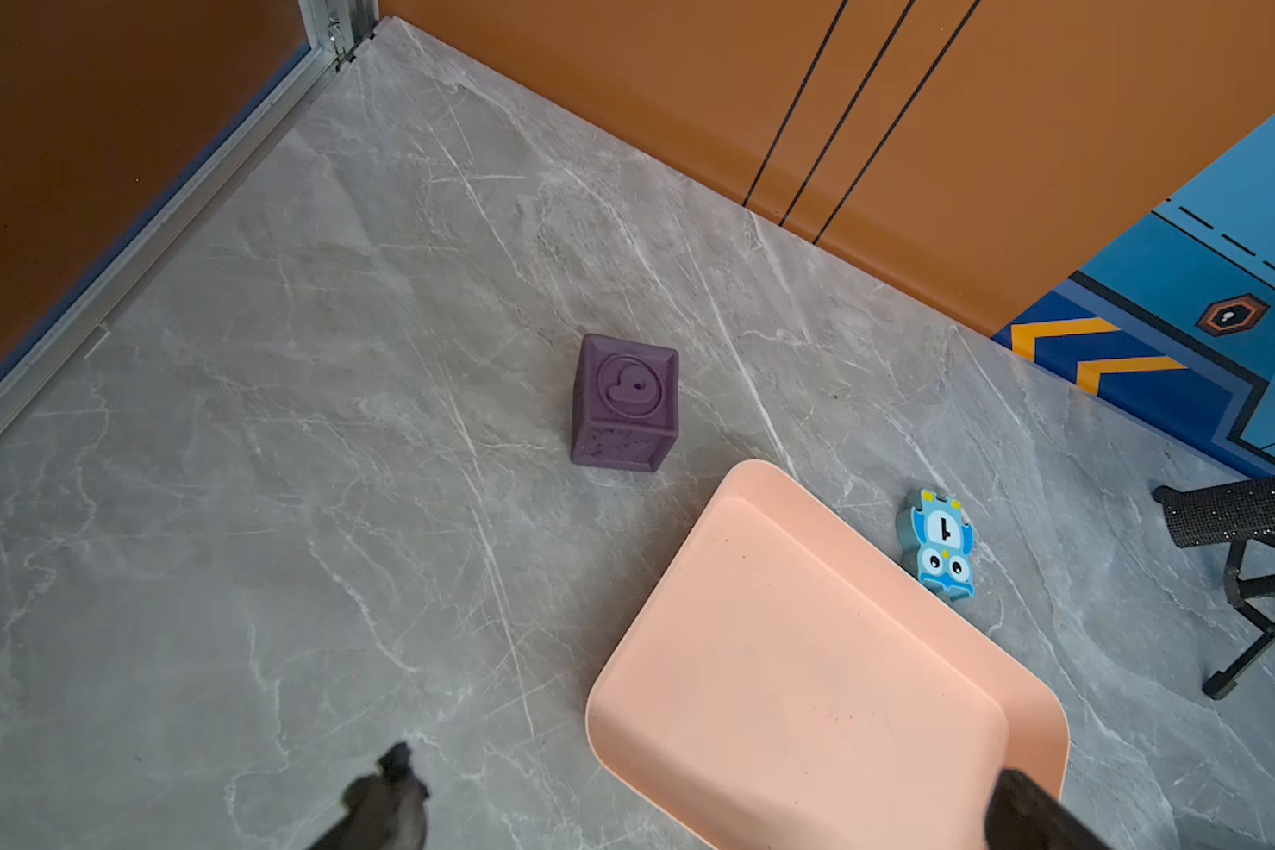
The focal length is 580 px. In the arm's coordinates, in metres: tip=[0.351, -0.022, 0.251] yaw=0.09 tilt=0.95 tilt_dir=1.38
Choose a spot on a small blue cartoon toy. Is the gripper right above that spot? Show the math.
Small blue cartoon toy: at (933, 524)
Where the gripper would land: (546, 775)
Error right in the image ≈ 0.249 m
Error up in the image ≈ 0.148 m
Image right, in the arm's axes = (cos(yaw), sin(yaw)) = (cos(0.09), sin(0.09)) = (0.996, 0.090)
Image up, in the arm's axes = (-sin(yaw), cos(yaw)) = (-0.090, 0.996)
Move = error right × image right + error up × image up = 0.249 × (0.996, 0.090) + 0.148 × (-0.090, 0.996) = (0.235, 0.170) m
Goal = tip + move = (0.351, -0.022) + (0.235, 0.170) = (0.586, 0.148) m
Distance to move = √(0.235² + 0.170²) = 0.290 m
Lined up (within 0.02 m)? 0.290 ≥ 0.02, so no
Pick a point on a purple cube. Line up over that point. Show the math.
Purple cube: at (628, 373)
Where the gripper would land: (546, 775)
Error right in the image ≈ 0.016 m
Error up in the image ≈ 0.193 m
Image right, in the arm's axes = (cos(yaw), sin(yaw)) = (cos(0.09), sin(0.09)) = (0.996, 0.090)
Image up, in the arm's axes = (-sin(yaw), cos(yaw)) = (-0.090, 0.996)
Move = error right × image right + error up × image up = 0.016 × (0.996, 0.090) + 0.193 × (-0.090, 0.996) = (-0.001, 0.194) m
Goal = tip + move = (0.351, -0.022) + (-0.001, 0.194) = (0.350, 0.172) m
Distance to move = √((-0.001)² + 0.194²) = 0.194 m
Lined up before the move (within 0.02 m)? 0.194 ≥ 0.02, so no
